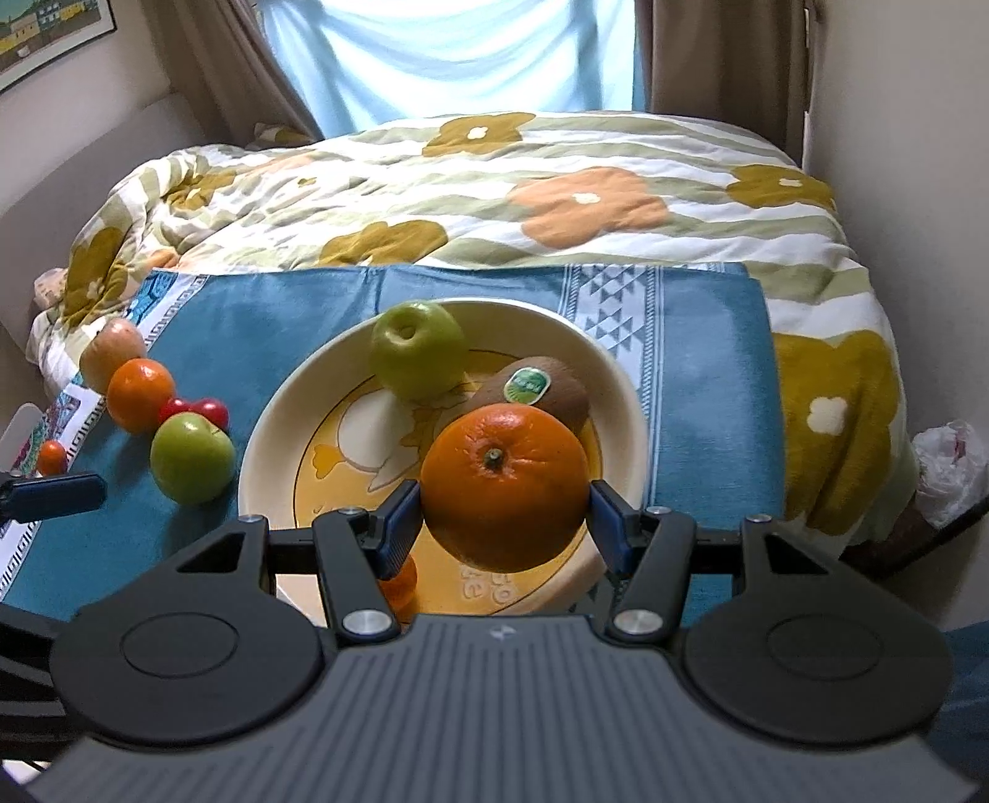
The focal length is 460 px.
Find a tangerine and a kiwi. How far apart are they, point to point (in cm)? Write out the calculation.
Tangerine: at (502, 478), depth ≈ 12.2 cm
Kiwi: at (564, 399), depth ≈ 21.0 cm
Offset in the image plane ≈ 3.4 cm
Depth offset = 21.0 − 12.2 = 8.8 cm
Distance = √(offset in the image plane² + depth offset²) = √(3.4² + 8.8²) = 9.4 cm
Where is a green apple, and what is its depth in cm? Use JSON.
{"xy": [193, 456], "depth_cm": 21.7}
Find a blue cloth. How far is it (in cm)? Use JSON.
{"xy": [691, 341], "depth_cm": 26.6}
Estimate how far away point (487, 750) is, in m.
0.04
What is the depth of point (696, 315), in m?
0.28
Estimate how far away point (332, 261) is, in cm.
79.1
